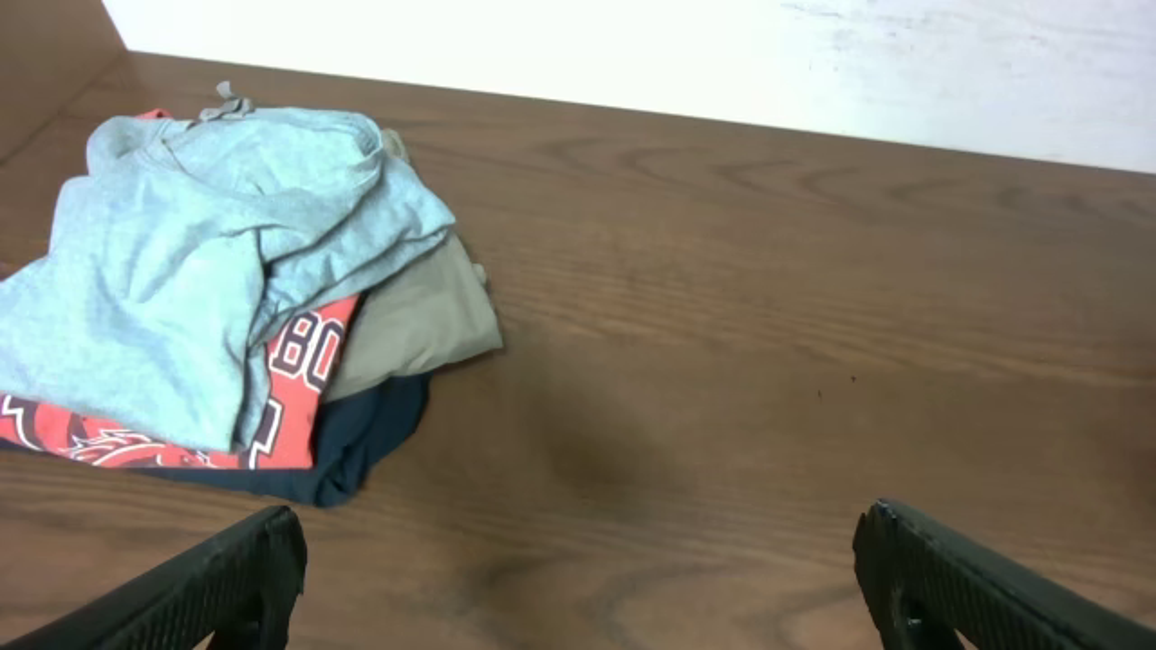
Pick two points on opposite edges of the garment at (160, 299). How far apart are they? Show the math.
Real size ~ 22.7 cm
Edge pixels: (60, 405), (338, 112)
Size in pixels = sqrt((338 - 60)**2 + (405 - 112)**2) = 404 px
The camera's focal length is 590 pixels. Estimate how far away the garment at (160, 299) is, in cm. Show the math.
Depth = focal length * real size / size in pixels = 590 * 22.7 / 404 = 33.2 cm
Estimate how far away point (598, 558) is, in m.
0.39
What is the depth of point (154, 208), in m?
0.32
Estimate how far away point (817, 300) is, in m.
0.55
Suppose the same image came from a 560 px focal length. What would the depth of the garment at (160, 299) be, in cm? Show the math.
Depth = focal length * real size / size in pixels = 560 * 22.7 / 404 = 31.5 cm
